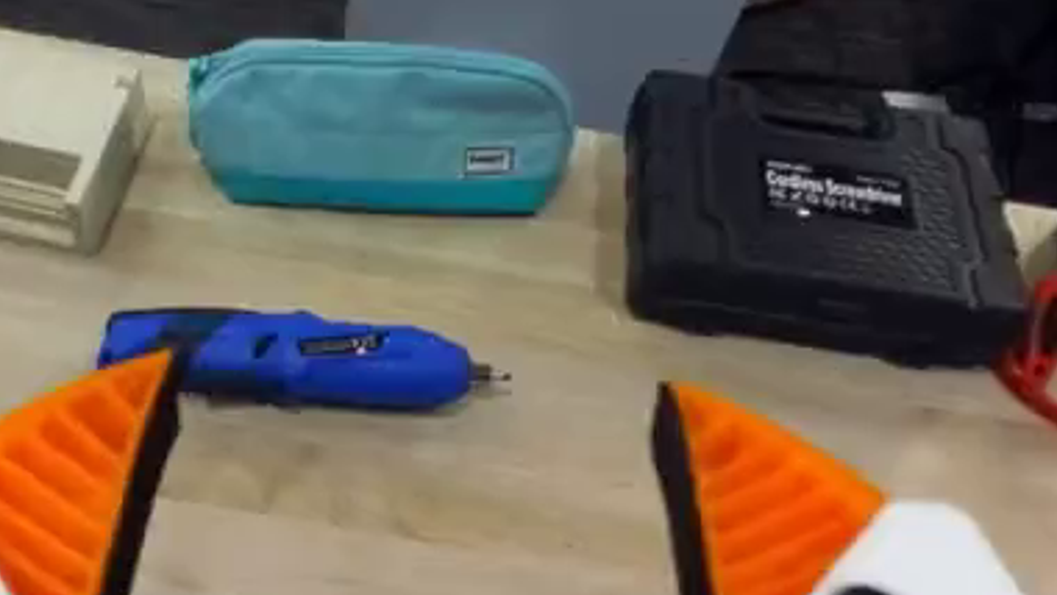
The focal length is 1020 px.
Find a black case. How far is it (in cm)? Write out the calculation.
Position in the image: (816, 215)
Opposite edges: (631, 190), (1013, 250)
Size in the image = √((1013 − 631)² + (250 − 190)²) = 387 px
Real size ≈ 22.2 cm
Distance = focal length × real size ÷ size in the image = 1020 × 22.2 ÷ 387 = 58.5 cm
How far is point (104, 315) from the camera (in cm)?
60.0
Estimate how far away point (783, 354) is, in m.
0.622
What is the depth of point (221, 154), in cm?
62.5
